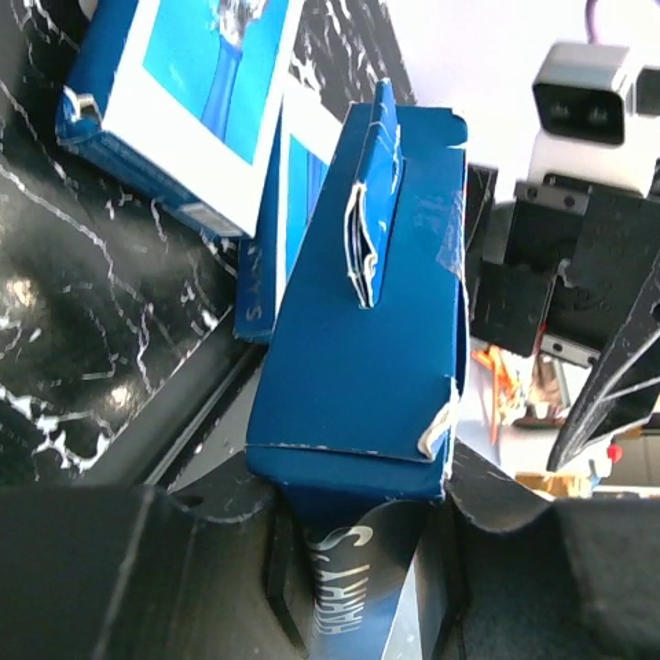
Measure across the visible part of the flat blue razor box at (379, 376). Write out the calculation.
Physical size ≈ 3.5 cm
Edge pixels: (269, 352), (459, 394)
Size in pixels = √((459 - 269)² + (394 - 352)²) = 195 px
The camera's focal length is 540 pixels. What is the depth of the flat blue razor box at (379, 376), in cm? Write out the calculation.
Depth = focal length × physical size / size in pixels = 540 × 3.5 / 195 = 9.7 cm
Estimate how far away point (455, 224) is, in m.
0.12
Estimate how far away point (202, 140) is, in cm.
28.9
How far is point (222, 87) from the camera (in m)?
0.30
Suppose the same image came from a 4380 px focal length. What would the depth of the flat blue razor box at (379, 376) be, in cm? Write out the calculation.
Depth = focal length × physical size / size in pixels = 4380 × 3.5 / 195 = 78.6 cm
